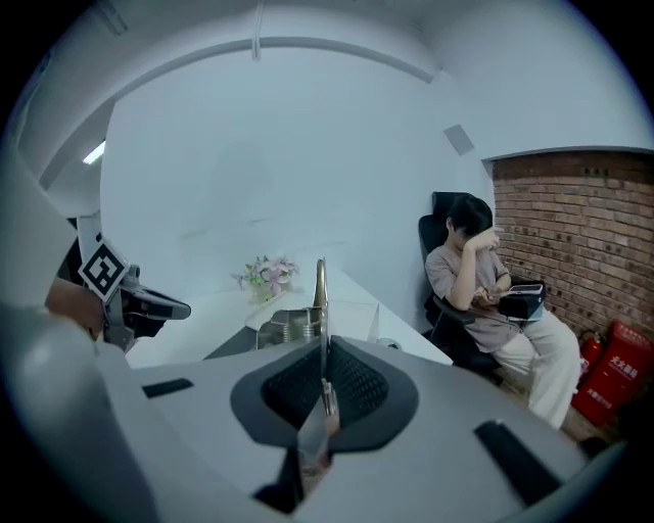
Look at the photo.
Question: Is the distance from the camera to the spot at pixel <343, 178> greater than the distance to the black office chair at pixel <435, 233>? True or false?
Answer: False.

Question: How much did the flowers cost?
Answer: I can't tell what the flowers cost from a photo.

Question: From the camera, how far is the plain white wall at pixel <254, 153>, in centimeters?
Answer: 55.5 centimeters.

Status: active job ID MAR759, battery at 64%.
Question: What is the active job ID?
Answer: The active job ID is MAR759.

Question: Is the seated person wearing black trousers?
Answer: No, the seated person's trousers are white or cream.

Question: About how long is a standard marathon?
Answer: A standard marathon is about 42.2 kilometres long.

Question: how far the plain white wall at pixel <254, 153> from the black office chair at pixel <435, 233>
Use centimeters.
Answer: 103.5 centimeters.

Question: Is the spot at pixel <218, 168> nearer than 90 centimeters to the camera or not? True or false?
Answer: True.

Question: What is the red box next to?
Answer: The red box is next to a red fire extinguisher, by the brick wall.

